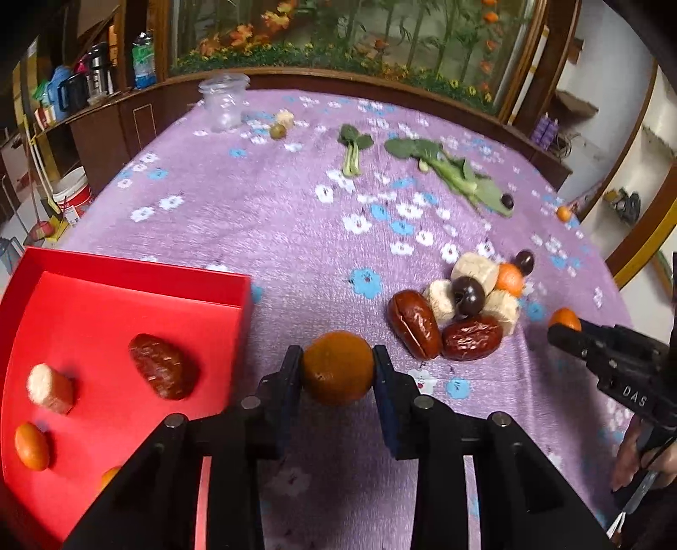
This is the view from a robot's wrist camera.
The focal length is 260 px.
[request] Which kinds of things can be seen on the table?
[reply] Red box, fruits, pale chunks, green leaves, clear jar
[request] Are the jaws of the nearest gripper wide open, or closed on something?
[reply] They are closed on an orange fruit.
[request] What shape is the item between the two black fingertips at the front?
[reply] It is round, like a ball.
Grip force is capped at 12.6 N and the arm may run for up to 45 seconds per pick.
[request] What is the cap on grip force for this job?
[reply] 12.6 N
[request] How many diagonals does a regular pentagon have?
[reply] Five diagonals
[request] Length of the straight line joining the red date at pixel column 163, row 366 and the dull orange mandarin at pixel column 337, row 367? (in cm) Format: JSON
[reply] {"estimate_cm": 8.9}
